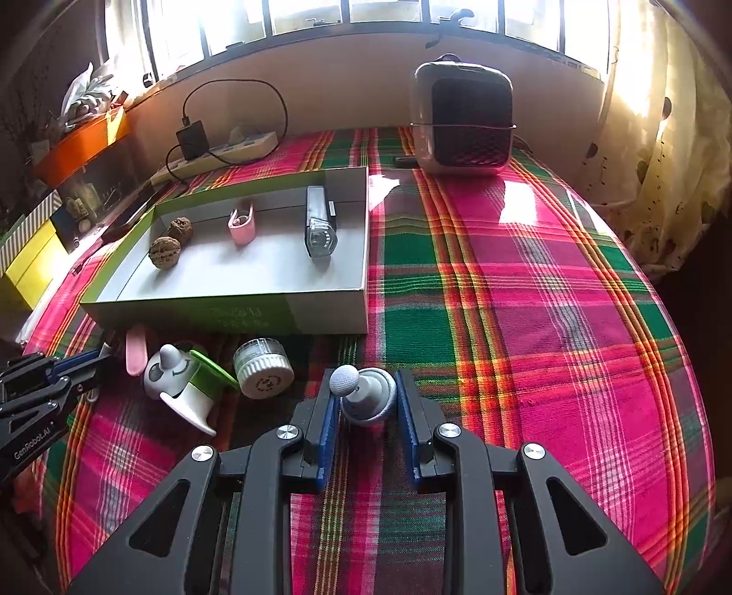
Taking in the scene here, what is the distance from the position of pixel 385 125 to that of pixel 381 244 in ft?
1.250

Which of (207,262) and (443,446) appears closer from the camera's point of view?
(443,446)

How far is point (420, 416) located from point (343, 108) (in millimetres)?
526

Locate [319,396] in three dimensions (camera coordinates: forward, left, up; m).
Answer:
(0.097, 0.016, -0.032)

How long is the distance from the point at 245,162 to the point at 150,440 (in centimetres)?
41.0

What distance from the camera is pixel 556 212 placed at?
234 mm

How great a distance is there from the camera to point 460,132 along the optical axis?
23.4 centimetres

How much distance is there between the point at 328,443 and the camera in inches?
3.17

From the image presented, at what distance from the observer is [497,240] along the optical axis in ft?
0.669

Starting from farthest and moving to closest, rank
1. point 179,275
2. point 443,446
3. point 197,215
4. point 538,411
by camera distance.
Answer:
point 197,215 → point 179,275 → point 538,411 → point 443,446

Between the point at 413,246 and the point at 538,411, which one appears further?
the point at 413,246

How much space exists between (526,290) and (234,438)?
0.642 ft

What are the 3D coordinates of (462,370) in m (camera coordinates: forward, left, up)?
(0.135, -0.050, -0.032)

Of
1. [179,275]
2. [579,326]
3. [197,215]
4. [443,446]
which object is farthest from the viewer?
[197,215]

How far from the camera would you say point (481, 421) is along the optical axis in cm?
11.7

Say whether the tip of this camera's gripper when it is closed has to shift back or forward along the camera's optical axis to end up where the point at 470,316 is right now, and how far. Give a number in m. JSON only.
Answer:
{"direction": "forward", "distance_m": 0.027}

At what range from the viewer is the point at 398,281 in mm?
179

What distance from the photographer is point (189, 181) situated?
0.372m

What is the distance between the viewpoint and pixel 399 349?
0.146 metres

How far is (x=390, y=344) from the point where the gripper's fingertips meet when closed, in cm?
2.8

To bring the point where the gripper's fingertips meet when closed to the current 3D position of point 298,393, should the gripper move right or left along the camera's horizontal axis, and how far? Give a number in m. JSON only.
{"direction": "left", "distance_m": 0.034}

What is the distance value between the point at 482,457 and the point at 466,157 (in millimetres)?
286

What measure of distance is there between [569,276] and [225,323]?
0.242 metres

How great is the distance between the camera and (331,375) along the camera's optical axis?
4.06 inches

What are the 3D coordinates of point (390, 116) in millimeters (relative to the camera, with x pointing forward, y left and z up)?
(434, -50, 352)

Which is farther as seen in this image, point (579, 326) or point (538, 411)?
point (579, 326)

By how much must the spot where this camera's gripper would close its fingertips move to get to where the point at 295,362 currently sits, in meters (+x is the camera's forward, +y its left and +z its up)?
(0.016, 0.038, 0.007)
